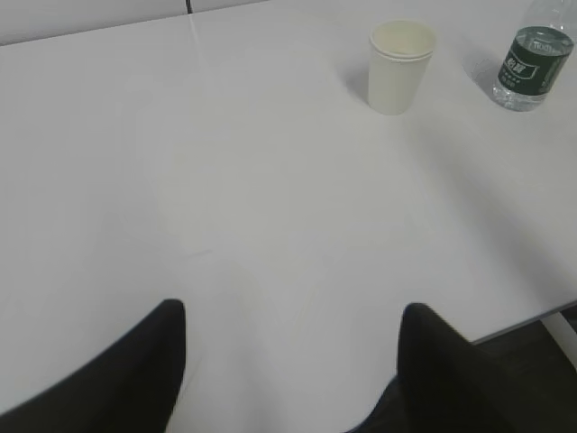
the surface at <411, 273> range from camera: 38.8 cm.
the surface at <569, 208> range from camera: 43.8 cm.
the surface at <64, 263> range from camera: 39.2 cm.
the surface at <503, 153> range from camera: 48.7 cm.
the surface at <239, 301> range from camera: 37.0 cm.
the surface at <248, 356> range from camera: 34.0 cm.
